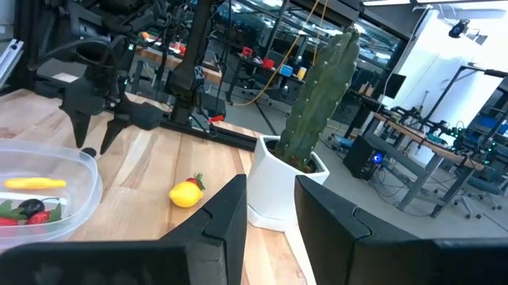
### How far would my fingertips travel in a straight line to get to the white pot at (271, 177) (centimeters)? Leave out the unit.
33.6

### How does the arm need to move the fingertips, in the gripper frame, to reach the yellow lemon at (186, 194) (centimeters)? Leave out the unit. Count left and down and forward as positive.
(+12.2, +17.8, +27.6)

